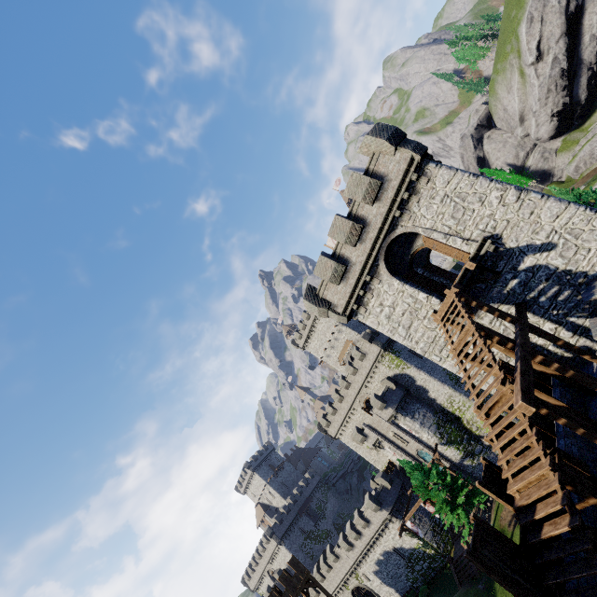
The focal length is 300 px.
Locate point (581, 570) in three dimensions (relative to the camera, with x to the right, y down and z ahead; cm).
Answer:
(590, 566, 622)

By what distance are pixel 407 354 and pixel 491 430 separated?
1541 inches

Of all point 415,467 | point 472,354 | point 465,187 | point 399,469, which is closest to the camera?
point 472,354

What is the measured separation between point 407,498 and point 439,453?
26.9 feet

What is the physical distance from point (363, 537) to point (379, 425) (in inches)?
655

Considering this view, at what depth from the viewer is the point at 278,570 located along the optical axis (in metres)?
62.4

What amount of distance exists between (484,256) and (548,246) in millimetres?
2535

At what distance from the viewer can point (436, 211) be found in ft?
52.2

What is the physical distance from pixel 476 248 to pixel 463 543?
32.7 m

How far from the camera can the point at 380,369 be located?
4725 centimetres

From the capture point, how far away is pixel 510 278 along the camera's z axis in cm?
1473

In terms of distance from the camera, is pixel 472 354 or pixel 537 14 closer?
pixel 472 354

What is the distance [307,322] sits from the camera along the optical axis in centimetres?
6481

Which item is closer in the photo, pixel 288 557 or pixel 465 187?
pixel 465 187

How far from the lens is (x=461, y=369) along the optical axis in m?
11.5

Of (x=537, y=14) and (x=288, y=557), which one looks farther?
(x=288, y=557)

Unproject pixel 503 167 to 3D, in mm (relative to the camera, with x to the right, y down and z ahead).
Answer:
(47630, -30487, 69438)

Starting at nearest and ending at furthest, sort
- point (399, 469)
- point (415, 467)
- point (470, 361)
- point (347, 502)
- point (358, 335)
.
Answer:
point (470, 361), point (415, 467), point (399, 469), point (358, 335), point (347, 502)

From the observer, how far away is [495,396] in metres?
9.48

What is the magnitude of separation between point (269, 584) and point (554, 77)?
379 ft

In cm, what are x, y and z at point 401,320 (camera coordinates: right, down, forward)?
(613, 130, 1777)

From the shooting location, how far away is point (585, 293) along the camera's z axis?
12461mm

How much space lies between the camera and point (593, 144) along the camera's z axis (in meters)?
49.3
